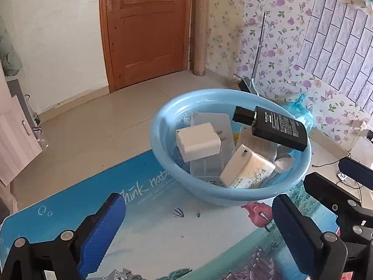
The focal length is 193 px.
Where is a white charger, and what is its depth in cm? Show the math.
Position in the image: (199, 142)
Edges: (178, 146), (218, 136)
Span in pixels = √((218 - 178)² + (146 - 136)²) = 41 px
Real span ≈ 4.9 cm
Depth = focal length · real span / span in pixels = 193 · 4.9 / 41 = 23.1 cm
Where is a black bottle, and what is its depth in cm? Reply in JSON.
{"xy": [273, 128], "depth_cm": 25.7}
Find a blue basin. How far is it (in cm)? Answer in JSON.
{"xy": [229, 192], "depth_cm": 20.0}
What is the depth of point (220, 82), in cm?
181.9
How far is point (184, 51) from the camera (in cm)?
186.5
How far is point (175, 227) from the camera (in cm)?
25.9
